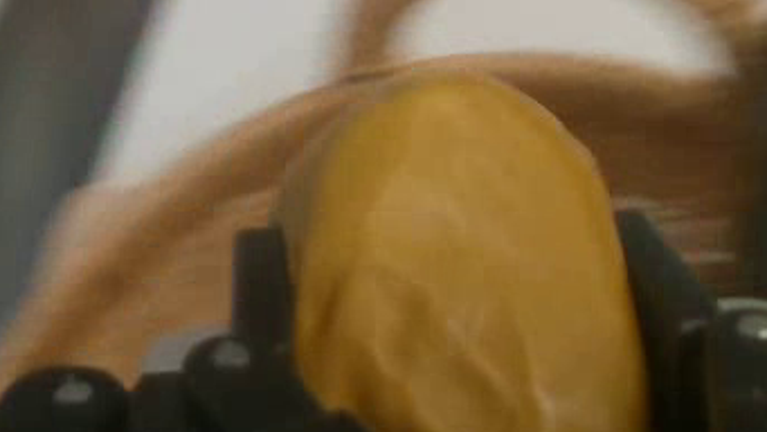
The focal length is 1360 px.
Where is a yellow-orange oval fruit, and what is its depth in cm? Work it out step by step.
Position in the image: (457, 268)
Endpoints: (295, 317), (623, 274)
Apparent size = sqrt((623 - 295)**2 + (317 - 274)**2) = 331 px
Actual size ~ 3.8 cm
Depth = focal length * actual size / apparent size = 1360 * 3.8 / 331 = 15.6 cm
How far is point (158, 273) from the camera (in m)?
0.369
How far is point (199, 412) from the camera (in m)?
0.129
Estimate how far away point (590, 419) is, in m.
0.144
